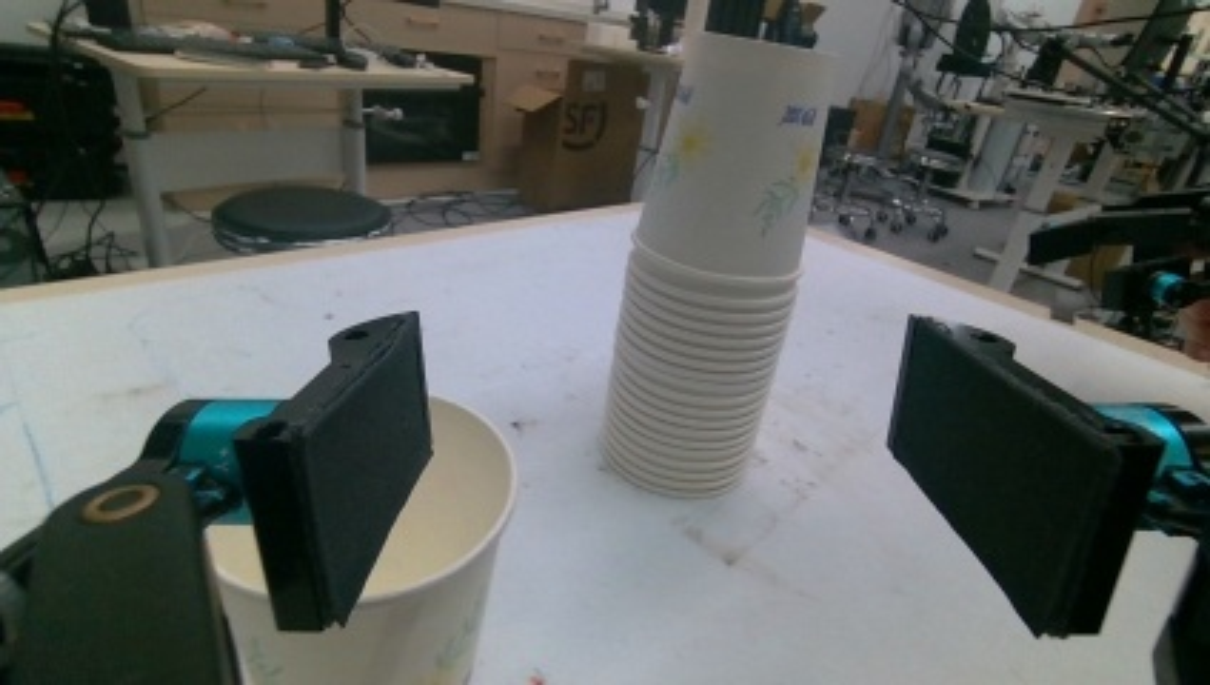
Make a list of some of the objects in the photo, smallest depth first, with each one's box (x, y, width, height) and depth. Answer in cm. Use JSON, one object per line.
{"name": "white paper cup", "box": [208, 400, 309, 285], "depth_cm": 12.6}
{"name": "white paper cup", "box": [636, 31, 197, 246], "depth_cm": 21.4}
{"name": "wooden desk", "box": [0, 208, 1210, 477], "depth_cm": 25.1}
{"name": "black round stool", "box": [211, 186, 183, 68], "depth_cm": 108.5}
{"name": "black keyboard", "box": [94, 31, 228, 29], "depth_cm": 123.5}
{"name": "wooden desk", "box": [976, 91, 154, 200], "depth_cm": 143.3}
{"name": "wooden desk", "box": [66, 40, 408, 225], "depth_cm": 154.4}
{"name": "cardboard box", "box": [511, 60, 134, 151], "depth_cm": 266.0}
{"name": "wooden drawer cabinet", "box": [499, 14, 86, 43], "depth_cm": 289.6}
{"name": "office chair", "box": [879, 77, 86, 166], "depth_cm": 390.1}
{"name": "cardboard box", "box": [850, 97, 63, 60], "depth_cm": 469.2}

